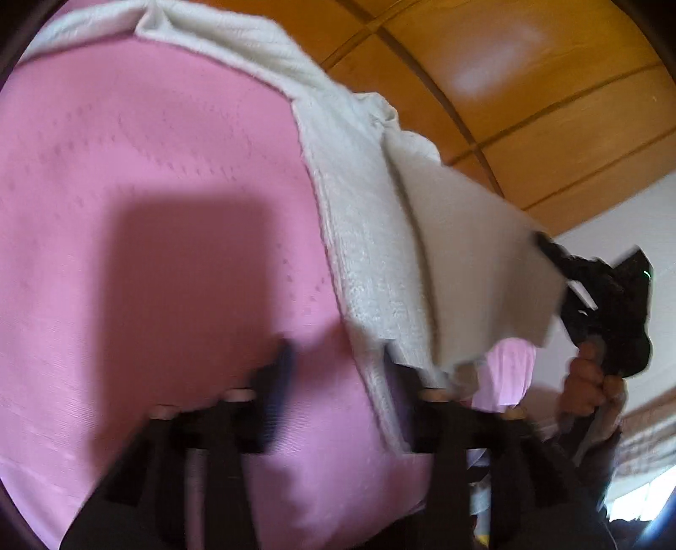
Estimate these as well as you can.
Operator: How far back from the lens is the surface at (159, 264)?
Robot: 4.1 inches.
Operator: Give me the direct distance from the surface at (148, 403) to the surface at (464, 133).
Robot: 28.0 inches.
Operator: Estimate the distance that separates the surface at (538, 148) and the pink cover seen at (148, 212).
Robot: 34.0 inches.
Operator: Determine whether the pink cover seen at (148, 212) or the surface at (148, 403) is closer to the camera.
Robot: The surface at (148, 403).
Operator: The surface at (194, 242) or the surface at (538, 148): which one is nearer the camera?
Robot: The surface at (194, 242).
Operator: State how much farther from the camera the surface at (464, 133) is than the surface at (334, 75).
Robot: 4.7 inches.
